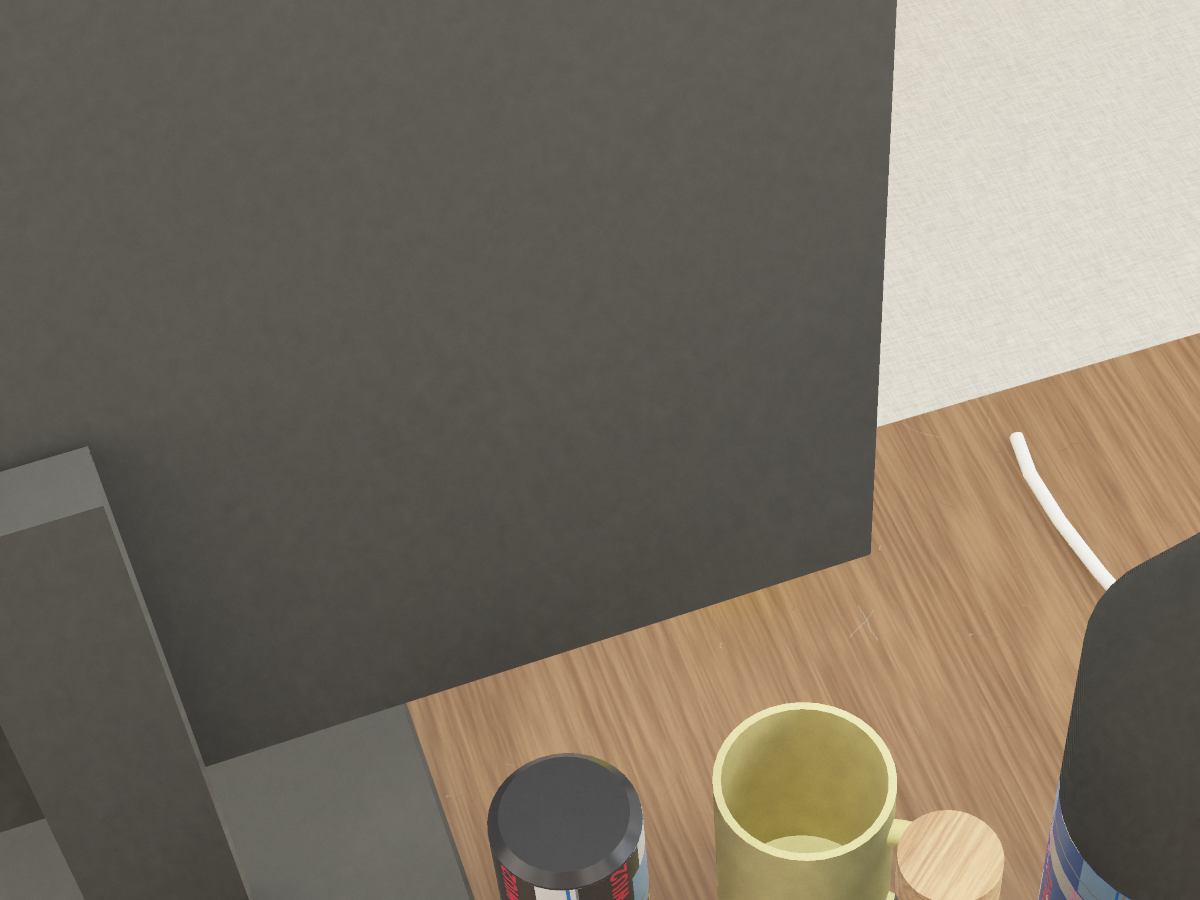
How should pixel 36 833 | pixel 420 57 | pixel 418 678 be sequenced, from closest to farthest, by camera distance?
pixel 420 57 < pixel 418 678 < pixel 36 833

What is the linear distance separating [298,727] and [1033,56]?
1.91m

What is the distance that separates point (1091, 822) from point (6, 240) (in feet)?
1.21

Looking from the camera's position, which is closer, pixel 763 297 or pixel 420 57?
pixel 420 57

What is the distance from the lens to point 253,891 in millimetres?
900

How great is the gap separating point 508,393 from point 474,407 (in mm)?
12

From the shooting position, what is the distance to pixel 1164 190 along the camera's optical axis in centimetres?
241.8

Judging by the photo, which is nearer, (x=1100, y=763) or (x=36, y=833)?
(x=1100, y=763)

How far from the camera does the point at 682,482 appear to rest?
810mm

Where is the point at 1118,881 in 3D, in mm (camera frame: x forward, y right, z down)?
(711, 162, 135)

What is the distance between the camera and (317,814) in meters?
0.92

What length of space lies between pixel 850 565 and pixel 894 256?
4.664ft

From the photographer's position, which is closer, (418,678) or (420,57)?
(420,57)

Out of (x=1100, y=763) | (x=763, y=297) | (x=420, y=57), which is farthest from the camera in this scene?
(x=763, y=297)

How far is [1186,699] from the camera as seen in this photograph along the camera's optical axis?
644 mm

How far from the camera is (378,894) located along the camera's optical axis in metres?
0.90

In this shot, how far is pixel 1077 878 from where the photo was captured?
2.410 feet

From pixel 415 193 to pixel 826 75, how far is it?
0.13 meters

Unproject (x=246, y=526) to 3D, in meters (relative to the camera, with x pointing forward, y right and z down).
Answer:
(0.749, -0.116, 0.025)

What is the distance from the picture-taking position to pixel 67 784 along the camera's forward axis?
0.77 meters

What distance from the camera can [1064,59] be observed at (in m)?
2.56

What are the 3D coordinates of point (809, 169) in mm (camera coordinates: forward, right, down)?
(714, 66, -88)

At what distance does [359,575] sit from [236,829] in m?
0.18
